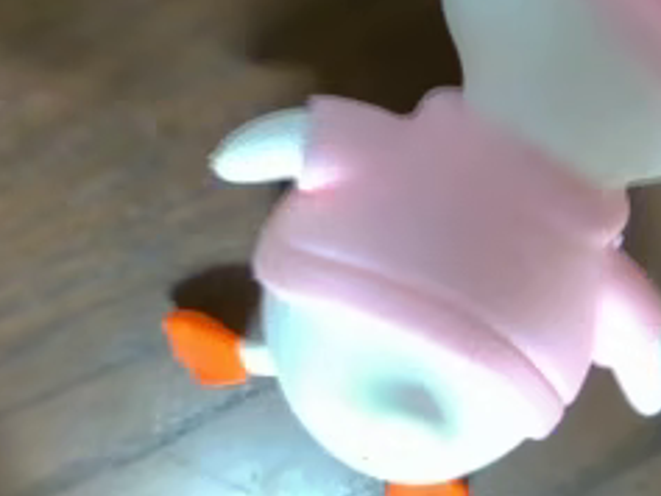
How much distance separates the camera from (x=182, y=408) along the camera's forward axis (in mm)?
172

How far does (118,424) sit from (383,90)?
8.0 centimetres

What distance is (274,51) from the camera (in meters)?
0.16

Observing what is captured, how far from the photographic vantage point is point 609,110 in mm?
116

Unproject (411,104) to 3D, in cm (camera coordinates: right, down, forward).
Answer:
(1.4, -2.5, 15.8)

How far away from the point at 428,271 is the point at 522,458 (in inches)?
2.68

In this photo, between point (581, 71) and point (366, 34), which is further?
point (366, 34)

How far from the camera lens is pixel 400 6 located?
0.15m

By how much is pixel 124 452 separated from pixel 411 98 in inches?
3.39

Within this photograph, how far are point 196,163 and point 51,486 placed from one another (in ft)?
0.23

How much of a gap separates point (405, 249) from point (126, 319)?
6.8 cm

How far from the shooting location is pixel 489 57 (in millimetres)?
123

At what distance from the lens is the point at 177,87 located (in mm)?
159

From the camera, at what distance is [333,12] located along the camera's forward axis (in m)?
0.16

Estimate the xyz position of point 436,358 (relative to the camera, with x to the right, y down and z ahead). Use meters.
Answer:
(0.014, 0.014, 0.117)

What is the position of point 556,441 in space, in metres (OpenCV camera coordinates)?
(0.043, 0.037, 0.171)

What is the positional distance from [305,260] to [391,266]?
1.3 cm

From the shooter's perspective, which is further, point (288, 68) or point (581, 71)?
point (288, 68)

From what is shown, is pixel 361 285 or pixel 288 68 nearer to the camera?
pixel 361 285

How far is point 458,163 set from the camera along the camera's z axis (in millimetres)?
125

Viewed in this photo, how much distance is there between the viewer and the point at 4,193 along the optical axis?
164 mm
